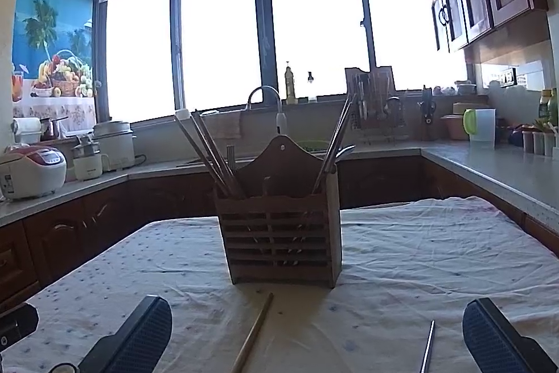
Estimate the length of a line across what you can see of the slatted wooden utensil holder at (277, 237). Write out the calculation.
Actual size: about 19.5 cm
Opposite edges: (278, 135), (278, 281)
Size in the image = 281 - 135 = 146 px
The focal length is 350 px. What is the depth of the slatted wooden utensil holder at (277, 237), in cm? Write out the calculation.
Distance from the camera = focal length * actual size / size in the image = 350 * 19.5 / 146 = 46.7 cm
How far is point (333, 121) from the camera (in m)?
2.003
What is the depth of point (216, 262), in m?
0.530
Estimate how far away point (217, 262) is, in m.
0.530
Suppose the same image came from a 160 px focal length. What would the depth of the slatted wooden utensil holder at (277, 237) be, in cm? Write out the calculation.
Distance from the camera = focal length * actual size / size in the image = 160 * 19.5 / 146 = 21.4 cm
